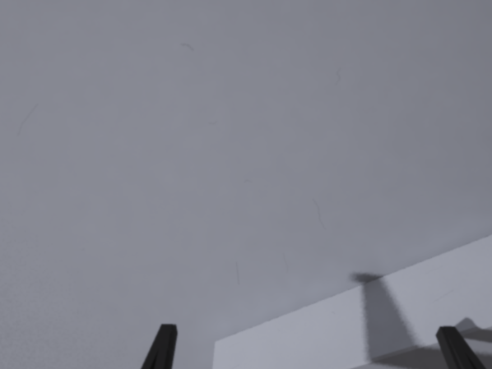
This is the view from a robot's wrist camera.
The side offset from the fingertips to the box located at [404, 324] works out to 0.034 metres right.
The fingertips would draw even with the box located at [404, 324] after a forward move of 0.009 metres.
